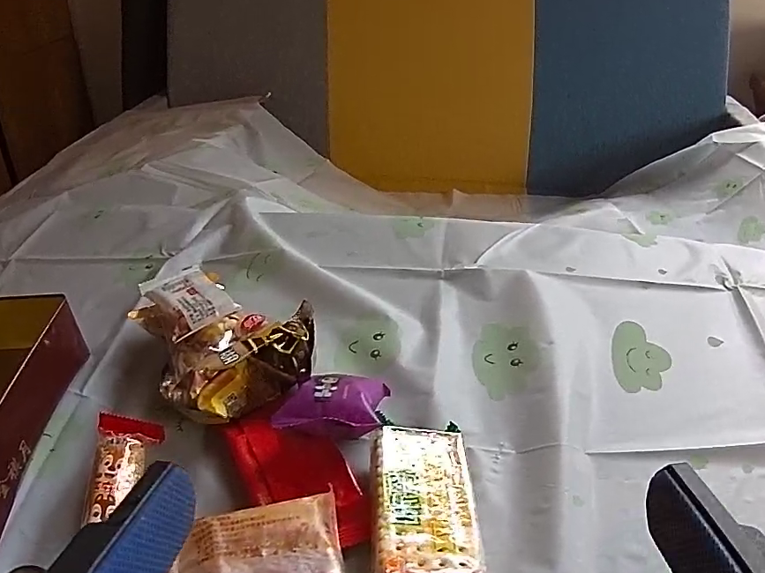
Prompt: Can the hand, opened 0.08 m, get around the purple packet? (Y/N)
Response: Y.

Prompt: Determine whether the green-edged cracker pack or the white tablecloth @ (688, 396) is closer to the camera.
Response: The green-edged cracker pack.

Prompt: Distance of the purple packet from the lens? Give it in m.
Response: 0.279 m.

Prompt: longest dimension the purple packet
Give it in m.
Response: 0.052 m.

Prompt: So how far is the white tablecloth from the green-edged cracker pack @ (425, 515)? Give it in m.
Response: 0.200 m.

